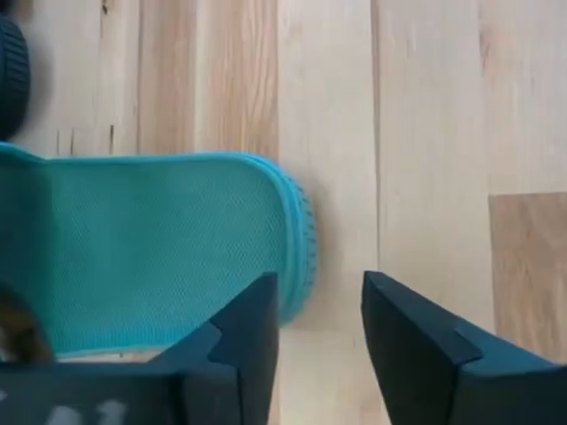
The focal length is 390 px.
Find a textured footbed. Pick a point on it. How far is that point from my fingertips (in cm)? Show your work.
Where the fingertips would meet: at (323, 289), depth ≈ 11.0 cm
Textured footbed: at (129, 240), depth ≈ 17.8 cm
Ahead = object depth - fingertip depth = 17.8 - 11.0 = 6.8 cm
Right of the fingertips ≈ -8.2 cm
Down from the fingertips ≈ -1.0 cm
Distance = √(ahead² + right² + down²) = √(6.8² + (-8.2)² + (-1.0)²) = 10.7 cm
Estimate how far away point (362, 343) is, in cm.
16.6
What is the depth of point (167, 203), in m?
0.175
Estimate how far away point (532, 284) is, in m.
0.151
